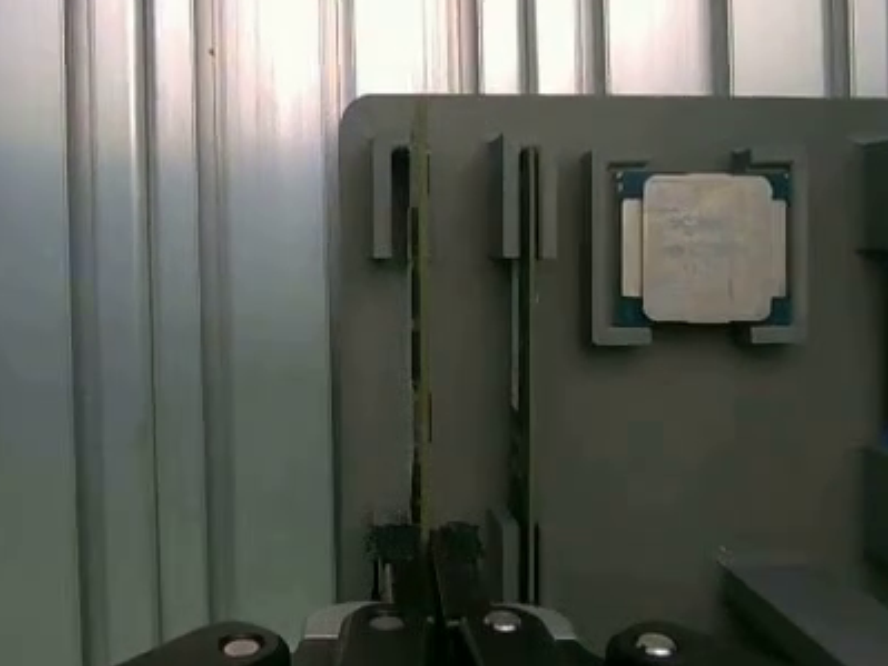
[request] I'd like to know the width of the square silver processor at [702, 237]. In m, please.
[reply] 0.048
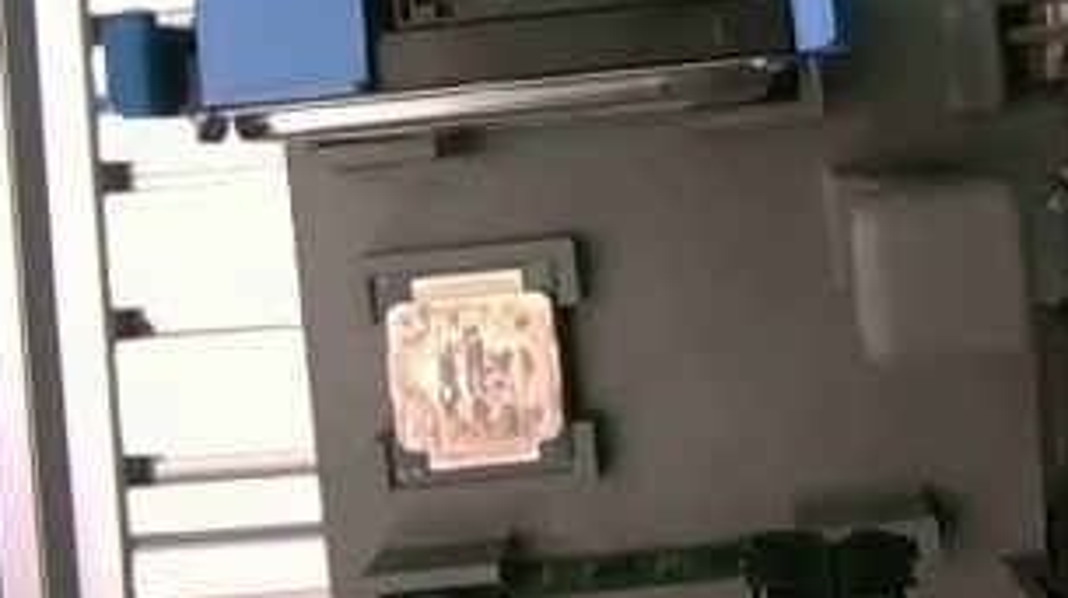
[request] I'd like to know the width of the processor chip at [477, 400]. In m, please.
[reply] 0.044
